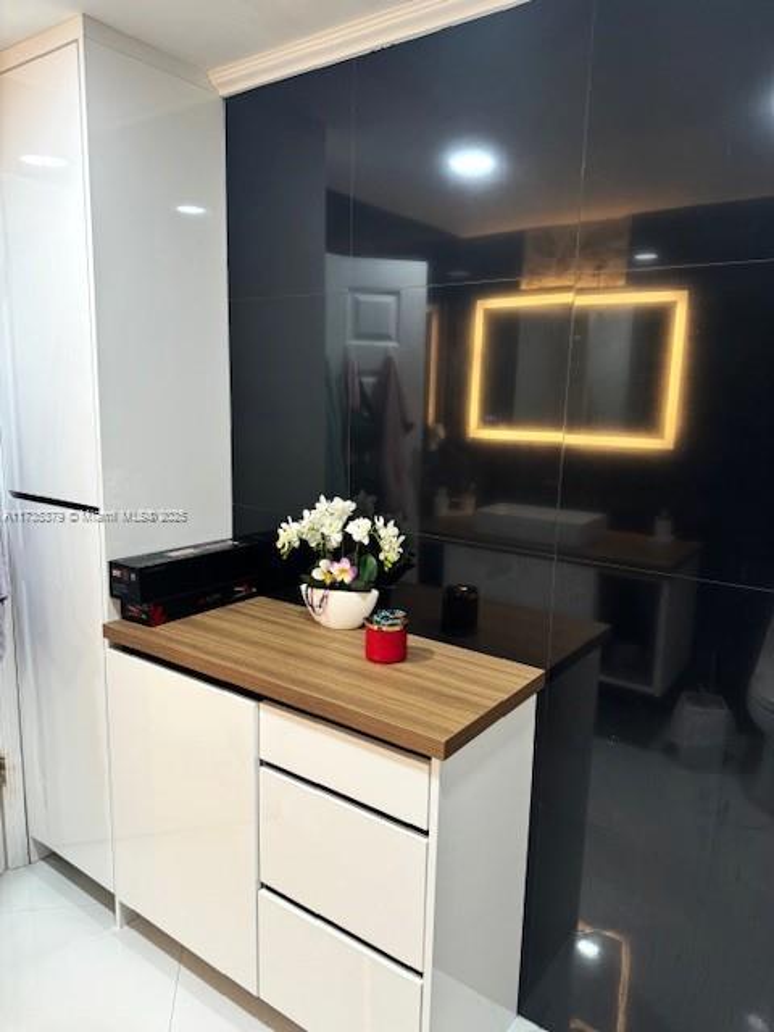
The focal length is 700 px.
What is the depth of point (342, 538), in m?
1.847
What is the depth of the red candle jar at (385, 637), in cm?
163.5
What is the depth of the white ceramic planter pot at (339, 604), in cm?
185.8
